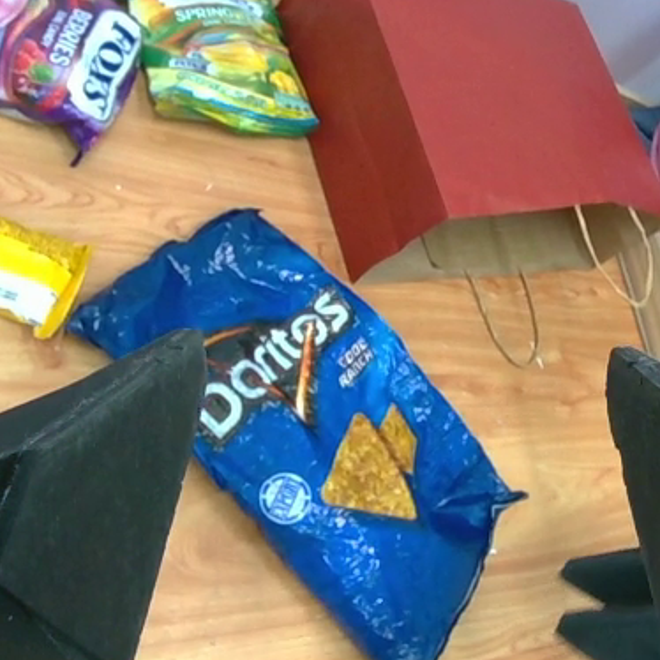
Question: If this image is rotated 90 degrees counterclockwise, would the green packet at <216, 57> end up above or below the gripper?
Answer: below

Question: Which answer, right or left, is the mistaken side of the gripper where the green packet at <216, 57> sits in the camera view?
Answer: right

